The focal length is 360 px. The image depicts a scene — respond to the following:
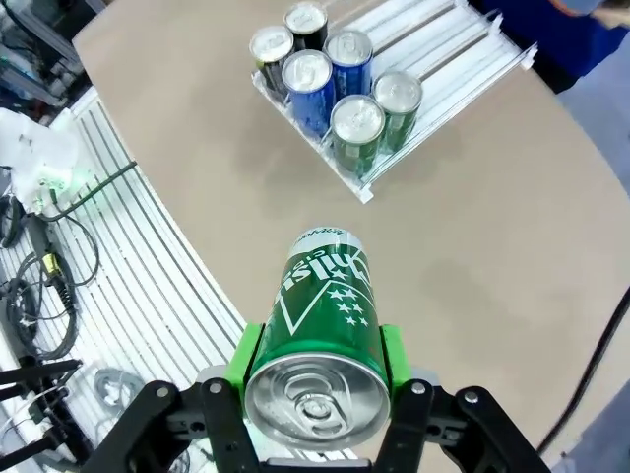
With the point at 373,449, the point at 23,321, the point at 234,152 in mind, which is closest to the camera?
the point at 373,449

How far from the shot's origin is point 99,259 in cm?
64.2

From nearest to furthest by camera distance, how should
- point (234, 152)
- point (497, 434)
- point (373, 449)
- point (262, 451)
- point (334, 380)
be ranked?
point (497, 434), point (334, 380), point (373, 449), point (234, 152), point (262, 451)

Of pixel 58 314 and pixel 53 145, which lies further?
pixel 58 314

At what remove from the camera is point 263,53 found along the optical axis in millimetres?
362

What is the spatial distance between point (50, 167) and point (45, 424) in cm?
58.5

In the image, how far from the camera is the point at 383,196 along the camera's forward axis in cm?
45.9

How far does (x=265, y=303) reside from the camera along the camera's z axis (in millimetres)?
465

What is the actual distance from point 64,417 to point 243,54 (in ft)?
2.776

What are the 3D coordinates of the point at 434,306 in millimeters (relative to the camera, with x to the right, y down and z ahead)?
(157, 80, 440)

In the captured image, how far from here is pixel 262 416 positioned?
11.0cm

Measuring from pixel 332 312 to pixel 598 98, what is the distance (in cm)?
200.5

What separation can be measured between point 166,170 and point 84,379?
0.509 metres

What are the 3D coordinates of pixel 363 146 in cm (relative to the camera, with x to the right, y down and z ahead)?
(4.8, -9.6, 33.4)

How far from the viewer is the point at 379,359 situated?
0.111 meters

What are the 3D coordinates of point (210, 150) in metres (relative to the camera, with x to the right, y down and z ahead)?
(-0.152, -0.139, 0.492)

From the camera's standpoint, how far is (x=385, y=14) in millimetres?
476

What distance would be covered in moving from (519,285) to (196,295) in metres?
0.528

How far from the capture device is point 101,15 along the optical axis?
0.549 meters

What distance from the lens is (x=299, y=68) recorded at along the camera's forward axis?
337 mm

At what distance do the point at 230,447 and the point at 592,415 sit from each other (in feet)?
1.983

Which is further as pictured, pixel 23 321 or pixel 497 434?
pixel 23 321
